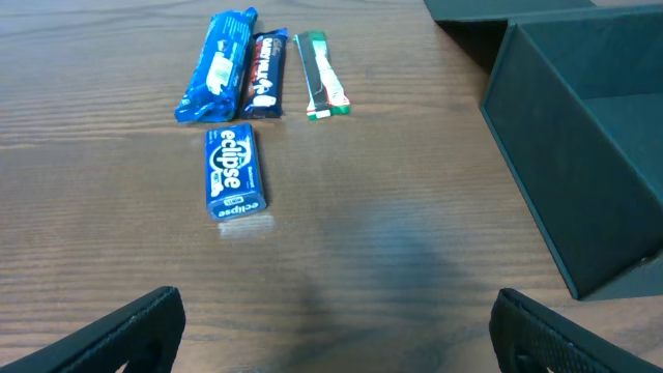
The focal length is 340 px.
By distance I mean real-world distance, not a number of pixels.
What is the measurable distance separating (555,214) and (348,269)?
14.1 centimetres

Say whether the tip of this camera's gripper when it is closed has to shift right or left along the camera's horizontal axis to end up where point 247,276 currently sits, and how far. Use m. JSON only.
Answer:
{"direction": "left", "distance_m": 0.056}

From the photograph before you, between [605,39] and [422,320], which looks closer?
[422,320]

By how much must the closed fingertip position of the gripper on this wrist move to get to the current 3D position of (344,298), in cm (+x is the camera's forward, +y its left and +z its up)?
(11.4, -0.7, -3.6)

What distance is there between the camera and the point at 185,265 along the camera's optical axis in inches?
8.96

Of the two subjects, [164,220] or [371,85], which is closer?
[164,220]

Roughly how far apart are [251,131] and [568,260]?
24.0 centimetres

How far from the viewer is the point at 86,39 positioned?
16.64 inches

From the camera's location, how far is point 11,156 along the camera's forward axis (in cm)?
30.0

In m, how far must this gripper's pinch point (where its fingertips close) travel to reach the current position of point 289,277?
0.130

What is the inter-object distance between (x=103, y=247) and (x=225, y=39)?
212 millimetres

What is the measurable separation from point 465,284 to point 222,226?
0.171m

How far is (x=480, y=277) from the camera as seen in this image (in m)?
0.212

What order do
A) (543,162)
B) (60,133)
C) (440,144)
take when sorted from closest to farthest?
(543,162)
(440,144)
(60,133)

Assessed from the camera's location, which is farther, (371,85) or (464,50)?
(464,50)

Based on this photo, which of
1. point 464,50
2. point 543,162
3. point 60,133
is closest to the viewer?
point 543,162

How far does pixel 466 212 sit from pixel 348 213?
8.5cm

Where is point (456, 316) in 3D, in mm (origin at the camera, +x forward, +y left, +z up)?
(199, -73, -77)

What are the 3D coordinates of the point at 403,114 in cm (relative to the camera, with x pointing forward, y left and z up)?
(30.7, -6.3, 6.6)

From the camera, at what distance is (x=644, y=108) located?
29.2 cm

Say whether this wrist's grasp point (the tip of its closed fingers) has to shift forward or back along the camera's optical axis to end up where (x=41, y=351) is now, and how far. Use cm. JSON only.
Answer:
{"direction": "back", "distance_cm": 3.5}

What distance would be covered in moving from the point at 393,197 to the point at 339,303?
8.8 centimetres

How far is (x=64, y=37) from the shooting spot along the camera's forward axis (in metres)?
0.427

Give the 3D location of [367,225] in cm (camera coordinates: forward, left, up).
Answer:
(23.9, -2.4, -2.7)

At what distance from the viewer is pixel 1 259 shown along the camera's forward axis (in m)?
0.237

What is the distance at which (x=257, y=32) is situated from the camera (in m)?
0.410

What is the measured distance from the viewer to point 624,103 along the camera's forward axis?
297 mm
